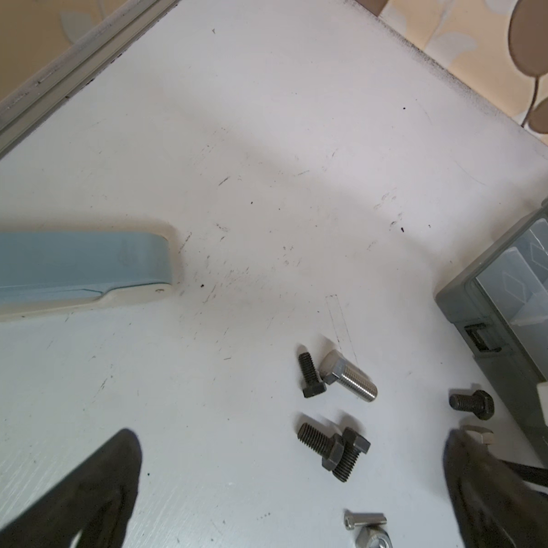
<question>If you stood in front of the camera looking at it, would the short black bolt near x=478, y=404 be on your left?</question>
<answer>Yes.</answer>
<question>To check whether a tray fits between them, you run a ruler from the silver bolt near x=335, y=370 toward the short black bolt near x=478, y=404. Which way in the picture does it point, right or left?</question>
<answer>Right.</answer>
